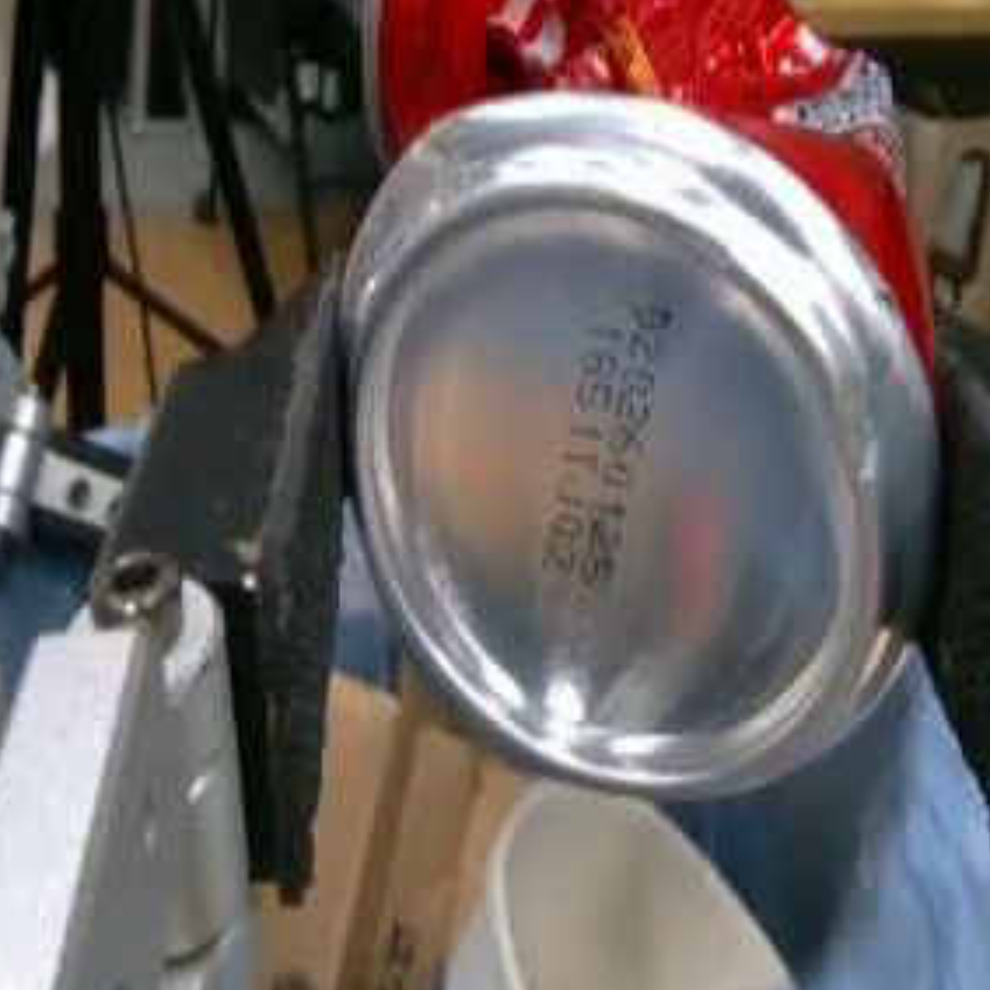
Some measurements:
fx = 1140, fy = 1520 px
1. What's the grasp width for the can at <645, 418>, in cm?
6.1 cm.
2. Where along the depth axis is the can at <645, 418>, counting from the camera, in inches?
4.6 in.
